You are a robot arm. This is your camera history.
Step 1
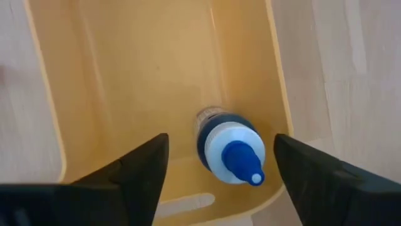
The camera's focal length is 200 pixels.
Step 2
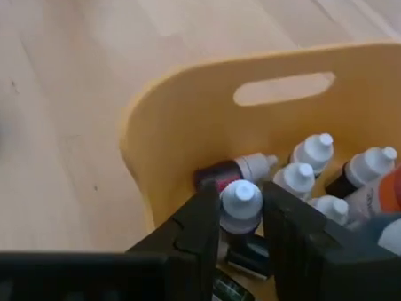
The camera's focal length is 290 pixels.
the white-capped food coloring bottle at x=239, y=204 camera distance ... 3.8 inches
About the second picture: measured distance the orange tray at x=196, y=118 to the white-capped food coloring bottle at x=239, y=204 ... 1.8 inches
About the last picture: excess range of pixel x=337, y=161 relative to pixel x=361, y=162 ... 1.2 inches
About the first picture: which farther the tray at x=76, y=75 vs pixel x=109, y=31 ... pixel x=109, y=31
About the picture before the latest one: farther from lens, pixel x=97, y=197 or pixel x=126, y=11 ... pixel x=126, y=11
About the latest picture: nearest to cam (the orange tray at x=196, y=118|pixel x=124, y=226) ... the orange tray at x=196, y=118
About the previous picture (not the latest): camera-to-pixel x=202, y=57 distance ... 7.2 inches
